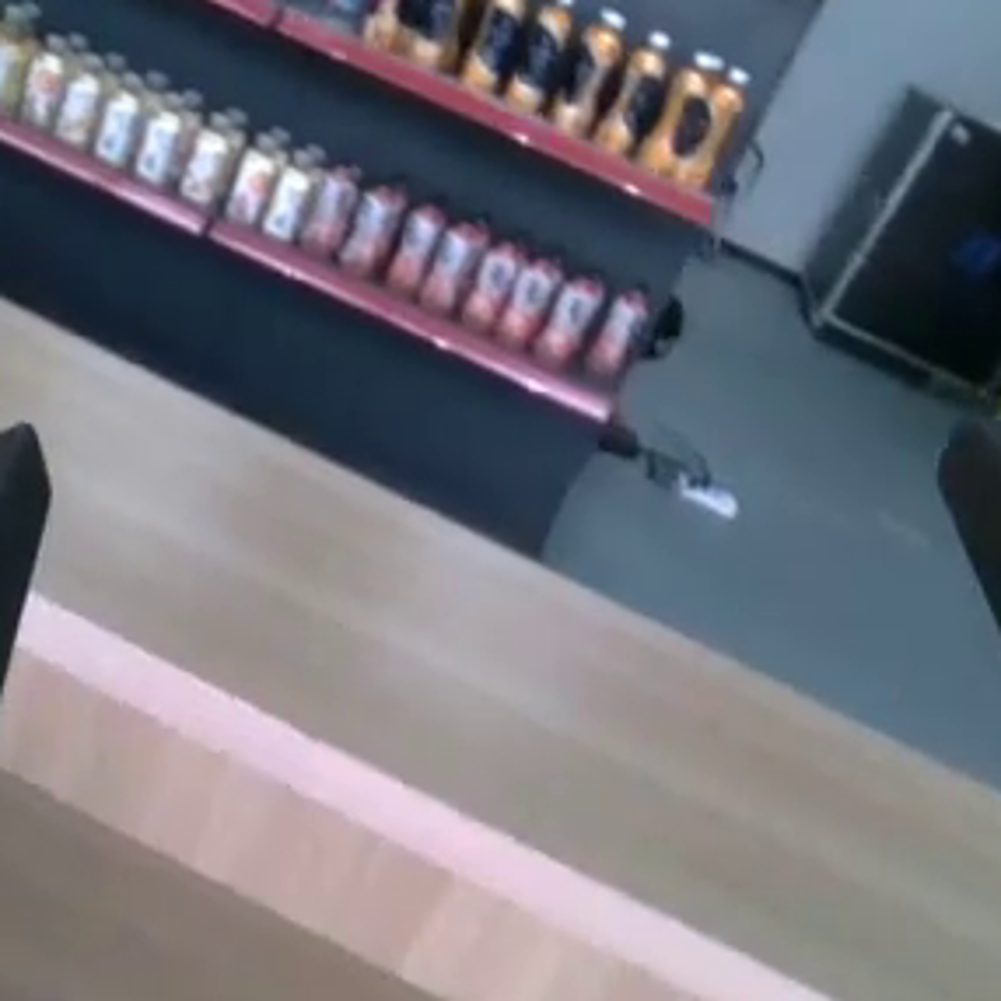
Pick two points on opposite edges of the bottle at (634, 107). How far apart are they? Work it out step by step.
Physical size ≈ 19.4 cm
Edge pixels: (613, 153), (667, 39)
Size in the image = sqrt((667 - 613)^2 + (153 - 39)^2) = 126 px
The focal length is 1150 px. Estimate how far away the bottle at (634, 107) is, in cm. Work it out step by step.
Depth = focal length * physical size / size in the image = 1150 * 19.4 / 126 = 177.1 cm
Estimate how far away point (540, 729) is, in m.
0.39
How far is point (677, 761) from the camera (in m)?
0.41
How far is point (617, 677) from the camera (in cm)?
43.4
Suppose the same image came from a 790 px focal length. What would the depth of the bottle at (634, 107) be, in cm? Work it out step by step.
Depth = focal length * physical size / size in the image = 790 * 19.4 / 126 = 121.6 cm
